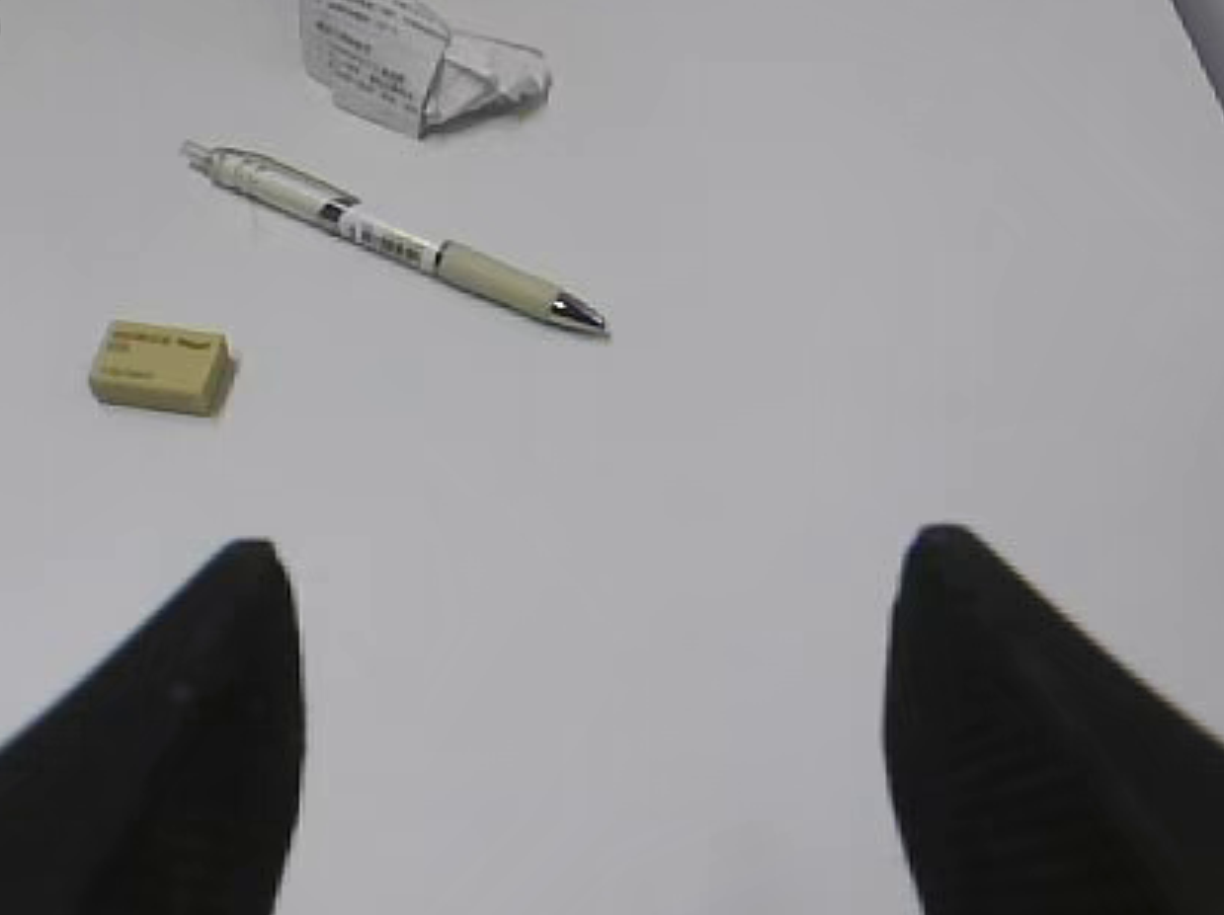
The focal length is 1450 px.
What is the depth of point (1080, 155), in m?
0.483
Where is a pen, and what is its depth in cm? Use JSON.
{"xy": [247, 173], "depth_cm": 44.5}
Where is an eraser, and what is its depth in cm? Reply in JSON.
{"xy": [155, 365], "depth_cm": 39.6}
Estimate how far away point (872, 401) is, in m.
0.416
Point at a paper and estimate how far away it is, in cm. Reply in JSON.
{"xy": [386, 54], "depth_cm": 45.9}
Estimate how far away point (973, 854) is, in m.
0.101
